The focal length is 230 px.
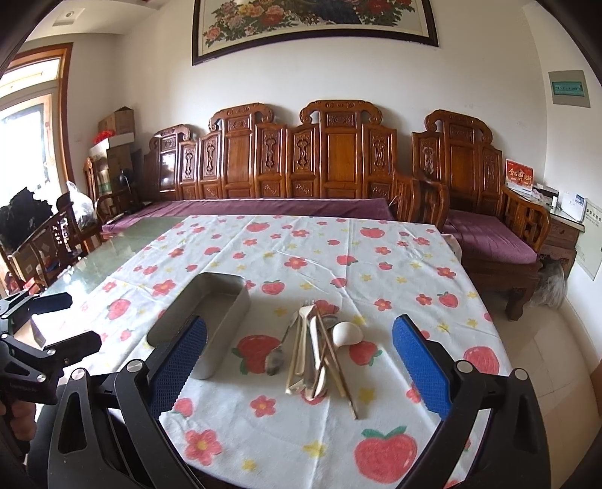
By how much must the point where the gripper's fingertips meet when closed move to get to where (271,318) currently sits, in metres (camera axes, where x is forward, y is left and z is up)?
(0.284, 0.053, -0.082)

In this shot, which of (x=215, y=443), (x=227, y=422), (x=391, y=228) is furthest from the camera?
(x=391, y=228)

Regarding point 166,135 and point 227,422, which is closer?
point 227,422

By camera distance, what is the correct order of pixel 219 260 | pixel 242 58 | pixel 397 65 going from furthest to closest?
pixel 242 58 → pixel 397 65 → pixel 219 260

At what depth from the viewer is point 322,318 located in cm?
38.0

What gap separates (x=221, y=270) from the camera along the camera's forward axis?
1.836 feet

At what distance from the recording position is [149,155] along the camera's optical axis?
5.409 feet

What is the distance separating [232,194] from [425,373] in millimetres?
1655

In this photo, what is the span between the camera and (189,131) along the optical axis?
150.7cm

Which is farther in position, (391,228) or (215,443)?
(391,228)

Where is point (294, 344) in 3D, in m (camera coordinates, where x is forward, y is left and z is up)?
(0.355, 0.008, -0.147)

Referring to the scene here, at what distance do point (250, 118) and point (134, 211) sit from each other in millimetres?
1181

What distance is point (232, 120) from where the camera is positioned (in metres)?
1.41

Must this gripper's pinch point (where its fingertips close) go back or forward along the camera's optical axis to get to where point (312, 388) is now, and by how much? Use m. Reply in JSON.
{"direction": "forward", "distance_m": 0.148}

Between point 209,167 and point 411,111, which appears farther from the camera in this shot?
point 209,167

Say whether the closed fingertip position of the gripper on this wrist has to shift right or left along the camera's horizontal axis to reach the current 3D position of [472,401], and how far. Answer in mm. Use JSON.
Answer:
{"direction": "right", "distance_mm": 54}

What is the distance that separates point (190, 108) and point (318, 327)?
1.91 meters

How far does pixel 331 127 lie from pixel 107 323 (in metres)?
1.46

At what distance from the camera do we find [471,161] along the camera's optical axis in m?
1.10

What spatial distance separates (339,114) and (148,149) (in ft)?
5.65

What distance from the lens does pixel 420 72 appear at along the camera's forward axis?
0.99 metres

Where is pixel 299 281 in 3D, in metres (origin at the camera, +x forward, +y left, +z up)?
(0.507, 0.000, -0.061)

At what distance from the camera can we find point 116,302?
443mm

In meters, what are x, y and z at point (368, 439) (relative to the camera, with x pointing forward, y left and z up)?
(0.208, -0.085, -0.229)

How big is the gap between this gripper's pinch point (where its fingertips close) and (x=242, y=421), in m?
0.23

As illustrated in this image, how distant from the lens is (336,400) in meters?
0.27

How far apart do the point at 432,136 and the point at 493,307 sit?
1.06 metres
